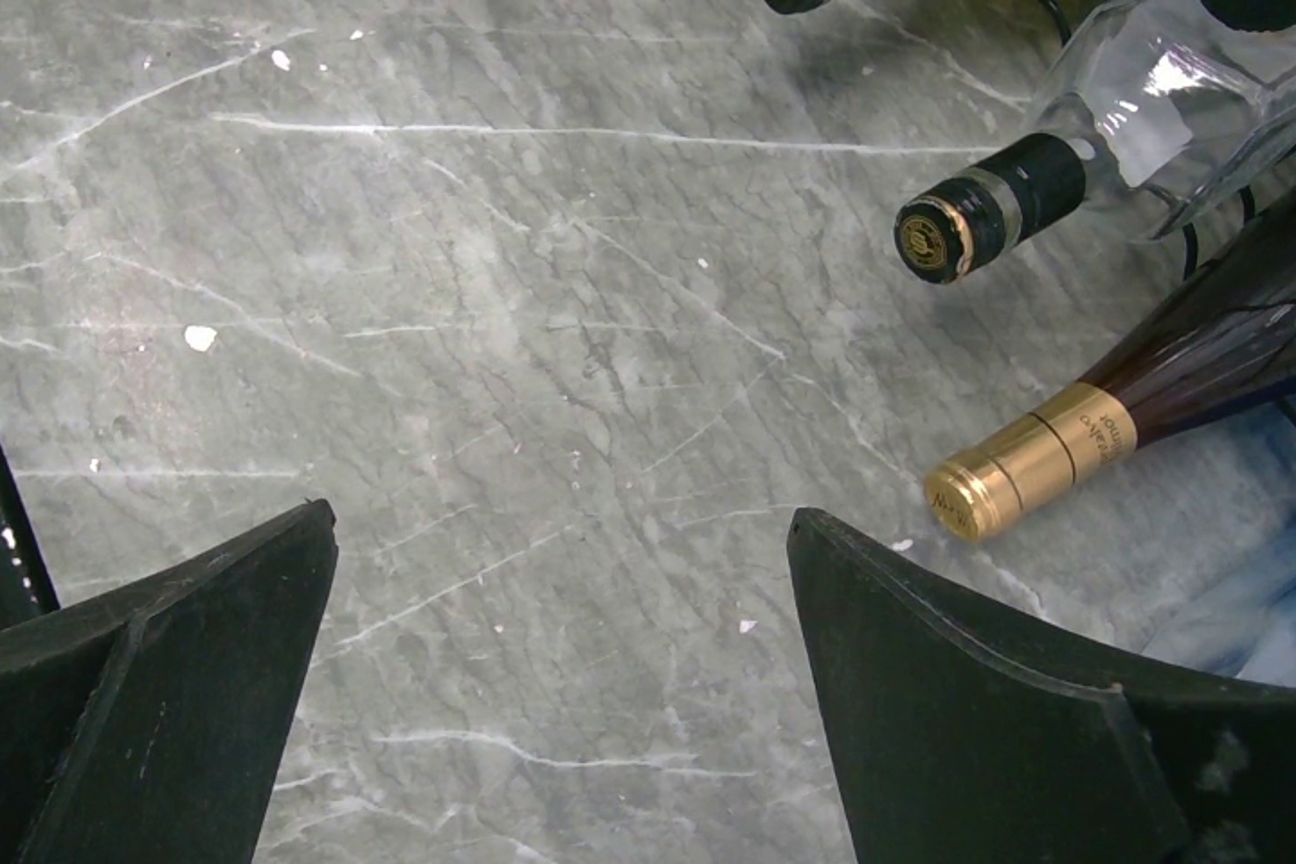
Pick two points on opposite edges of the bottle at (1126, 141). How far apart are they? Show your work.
Real size ≈ 7.2 cm
Edges: (1065, 50), (1184, 226)
Size in pixels = √((1184 - 1065)² + (226 - 50)²) = 212 px
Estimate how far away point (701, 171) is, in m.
0.298
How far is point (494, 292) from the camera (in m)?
0.284
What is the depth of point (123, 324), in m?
0.268
